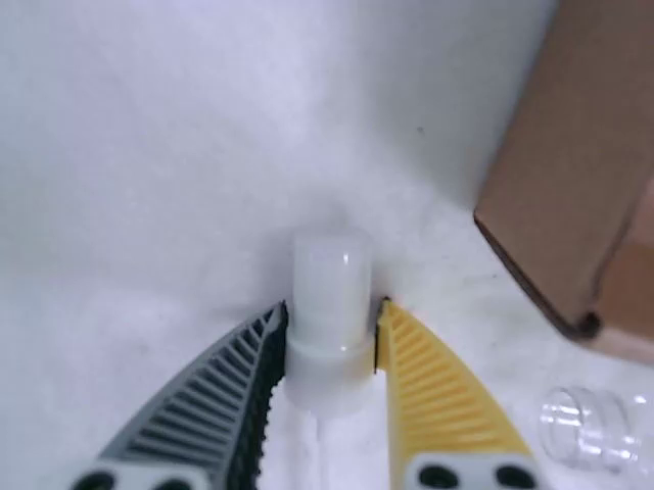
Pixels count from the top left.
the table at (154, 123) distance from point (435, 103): 65 mm.
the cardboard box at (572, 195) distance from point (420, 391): 47 mm.
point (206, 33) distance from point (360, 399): 94 mm.
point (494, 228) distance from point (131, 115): 87 mm.
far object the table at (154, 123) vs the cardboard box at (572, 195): The table.
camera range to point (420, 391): 94 mm.
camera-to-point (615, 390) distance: 132 mm.
